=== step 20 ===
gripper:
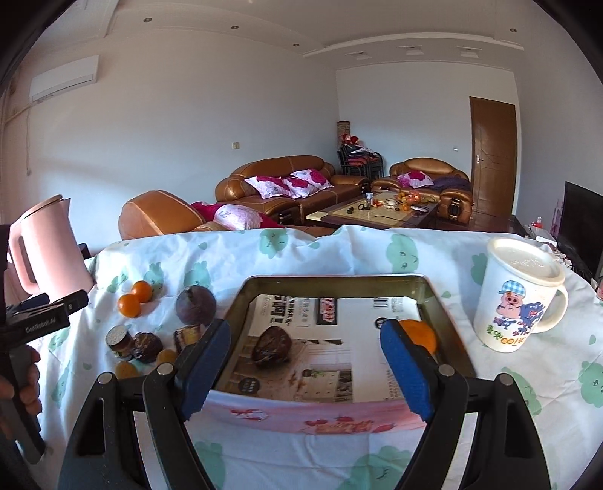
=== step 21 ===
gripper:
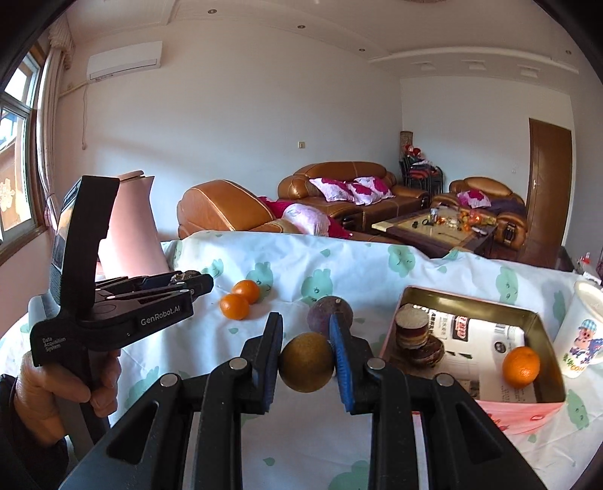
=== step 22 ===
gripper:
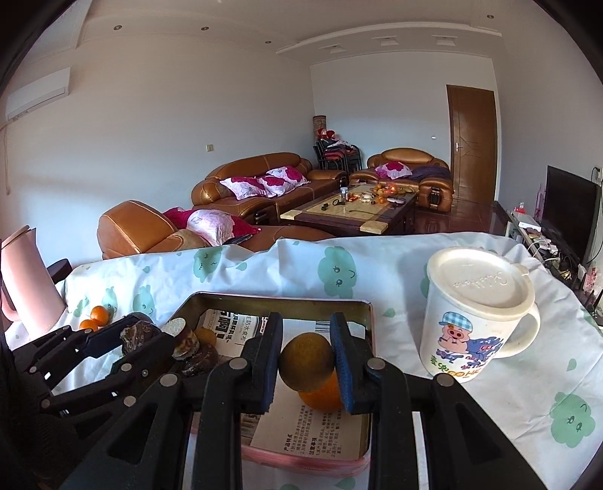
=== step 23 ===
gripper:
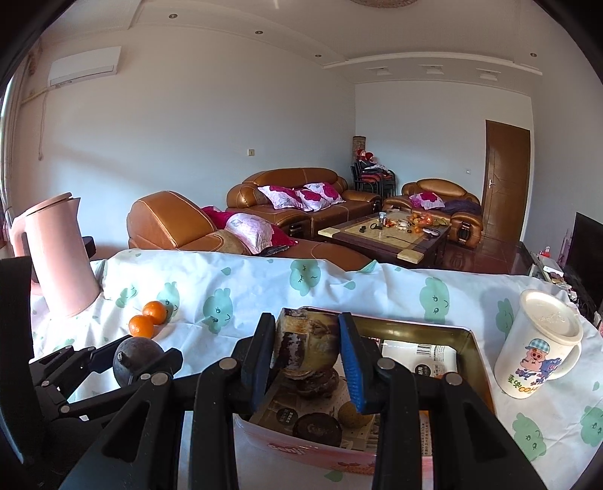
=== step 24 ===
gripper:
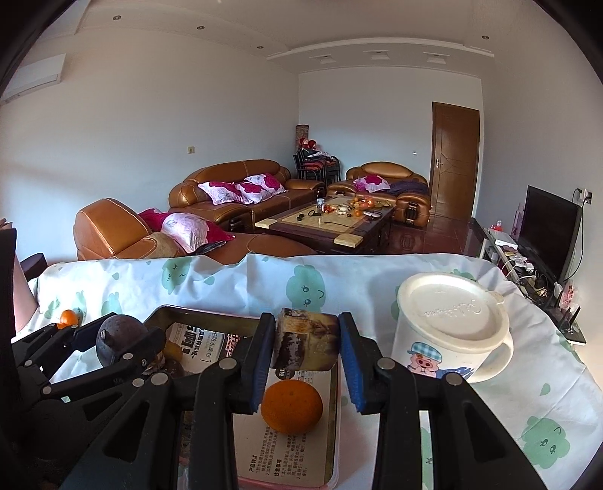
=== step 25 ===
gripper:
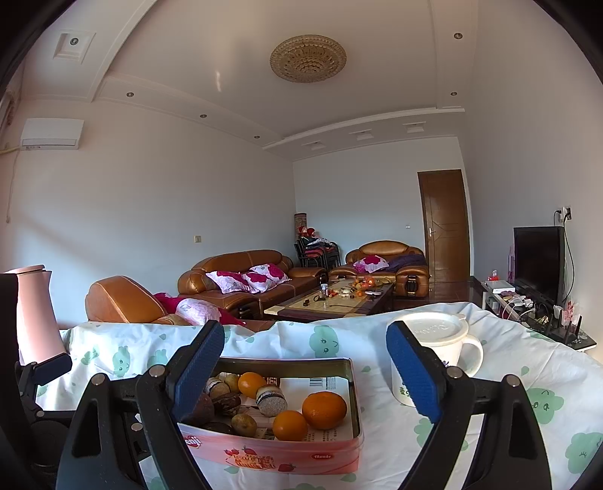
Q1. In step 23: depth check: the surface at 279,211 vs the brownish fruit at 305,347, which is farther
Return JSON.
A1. {"value": "surface at 279,211"}

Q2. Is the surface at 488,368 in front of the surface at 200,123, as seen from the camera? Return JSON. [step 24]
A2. {"value": true}

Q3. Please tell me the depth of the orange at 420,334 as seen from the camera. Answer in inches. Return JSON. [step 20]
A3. {"value_in": 6.6}

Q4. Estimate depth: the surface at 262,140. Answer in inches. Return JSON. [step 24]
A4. {"value_in": 133.5}

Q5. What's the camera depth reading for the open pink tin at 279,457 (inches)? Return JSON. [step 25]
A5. {"value_in": 5.4}

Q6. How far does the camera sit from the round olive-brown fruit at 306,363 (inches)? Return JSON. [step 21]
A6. {"value_in": 3.7}

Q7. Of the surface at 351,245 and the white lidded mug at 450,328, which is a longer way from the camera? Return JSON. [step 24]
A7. {"value": "surface at 351,245"}

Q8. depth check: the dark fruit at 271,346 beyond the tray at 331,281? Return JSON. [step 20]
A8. {"value": false}

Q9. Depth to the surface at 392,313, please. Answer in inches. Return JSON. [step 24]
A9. {"value_in": 9.4}

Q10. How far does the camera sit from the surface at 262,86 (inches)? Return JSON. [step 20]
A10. {"value_in": 101.2}

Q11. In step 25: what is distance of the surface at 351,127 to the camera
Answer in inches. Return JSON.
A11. {"value_in": 133.1}

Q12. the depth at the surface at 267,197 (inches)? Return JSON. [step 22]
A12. {"value_in": 92.6}

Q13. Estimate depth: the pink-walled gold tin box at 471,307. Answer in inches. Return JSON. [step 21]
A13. {"value_in": 8.8}

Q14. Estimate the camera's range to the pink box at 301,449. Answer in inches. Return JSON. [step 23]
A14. {"value_in": 4.5}

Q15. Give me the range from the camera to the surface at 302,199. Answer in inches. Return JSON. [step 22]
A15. {"value_in": 102.1}

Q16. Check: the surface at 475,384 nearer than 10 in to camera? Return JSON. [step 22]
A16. {"value": true}

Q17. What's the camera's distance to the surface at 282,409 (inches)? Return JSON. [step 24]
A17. {"value_in": 5.5}

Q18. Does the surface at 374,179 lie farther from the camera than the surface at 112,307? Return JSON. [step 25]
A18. {"value": true}

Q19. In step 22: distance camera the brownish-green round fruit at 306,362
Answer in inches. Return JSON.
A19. {"value_in": 3.8}

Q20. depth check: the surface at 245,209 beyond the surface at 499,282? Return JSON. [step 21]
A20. {"value": true}

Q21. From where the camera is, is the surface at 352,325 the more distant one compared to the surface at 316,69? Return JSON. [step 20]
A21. {"value": false}

